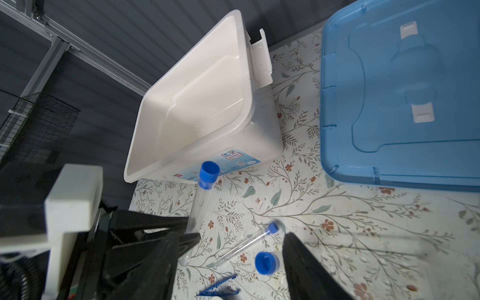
What distance lies between the blue-capped test tube at pixel (x=210, y=169) and the tips of the gripper?
The gap is 2.2in.
Tell me the sideways distance I'd have to cover to line up with the white storage box at pixel (x=207, y=116).
It comes to 2.5in to the left.
Teleop check — nudging the hand 38in forward, would it still be short of the white storage box at pixel (x=207, y=116)?
no
